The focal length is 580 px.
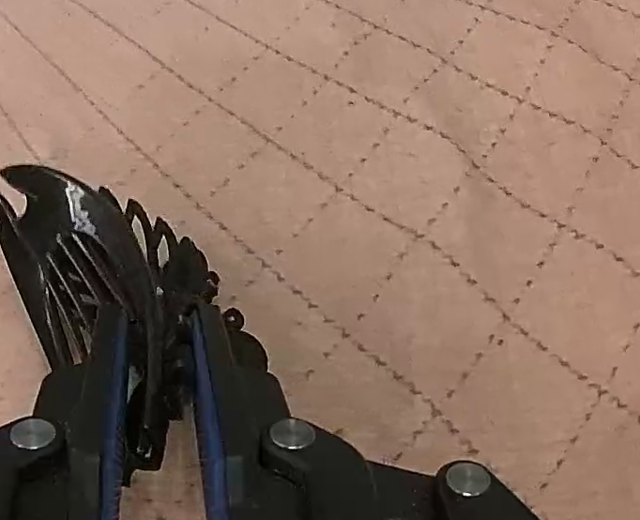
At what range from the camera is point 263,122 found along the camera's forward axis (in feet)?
0.659

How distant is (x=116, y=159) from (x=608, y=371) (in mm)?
180

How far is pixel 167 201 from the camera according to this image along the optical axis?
7.44 inches

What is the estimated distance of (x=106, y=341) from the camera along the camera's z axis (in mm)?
101

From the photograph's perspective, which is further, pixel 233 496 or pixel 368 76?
pixel 368 76

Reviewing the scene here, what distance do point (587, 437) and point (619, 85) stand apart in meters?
0.119

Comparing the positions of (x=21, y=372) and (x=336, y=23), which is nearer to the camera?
(x=21, y=372)

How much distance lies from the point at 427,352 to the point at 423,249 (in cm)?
3.1

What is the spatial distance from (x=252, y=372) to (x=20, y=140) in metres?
0.179

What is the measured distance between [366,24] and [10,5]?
0.227 metres

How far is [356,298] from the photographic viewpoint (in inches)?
6.30

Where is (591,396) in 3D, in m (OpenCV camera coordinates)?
(0.071, 0.036, 0.133)

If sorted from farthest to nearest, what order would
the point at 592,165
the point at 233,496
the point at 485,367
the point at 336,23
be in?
the point at 336,23, the point at 592,165, the point at 485,367, the point at 233,496

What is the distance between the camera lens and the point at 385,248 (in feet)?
0.547

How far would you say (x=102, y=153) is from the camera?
0.206 meters

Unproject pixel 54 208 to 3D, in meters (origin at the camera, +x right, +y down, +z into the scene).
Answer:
(-0.069, -0.013, 0.138)

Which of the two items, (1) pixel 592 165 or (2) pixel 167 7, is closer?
(1) pixel 592 165

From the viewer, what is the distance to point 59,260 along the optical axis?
131mm

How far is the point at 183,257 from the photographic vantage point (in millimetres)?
137

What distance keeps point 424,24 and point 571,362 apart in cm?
14.0

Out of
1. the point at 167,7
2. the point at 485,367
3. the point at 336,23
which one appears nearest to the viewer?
the point at 485,367

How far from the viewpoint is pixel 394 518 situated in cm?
7.5

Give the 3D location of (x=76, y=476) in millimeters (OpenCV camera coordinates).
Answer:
(-32, 32, 72)
